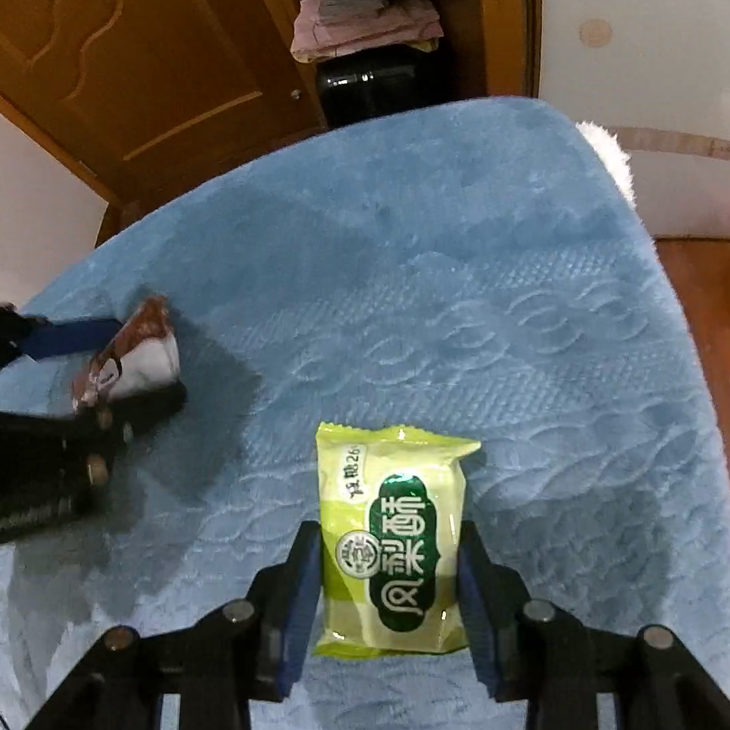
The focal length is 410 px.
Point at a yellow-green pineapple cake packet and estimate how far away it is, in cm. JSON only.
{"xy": [396, 539], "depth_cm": 10.7}
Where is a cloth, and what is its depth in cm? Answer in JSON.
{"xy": [452, 264], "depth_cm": 14.8}
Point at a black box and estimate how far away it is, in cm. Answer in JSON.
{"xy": [378, 89], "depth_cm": 58.0}
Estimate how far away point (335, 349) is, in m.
0.152
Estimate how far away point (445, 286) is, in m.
0.147
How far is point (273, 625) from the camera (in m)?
0.072
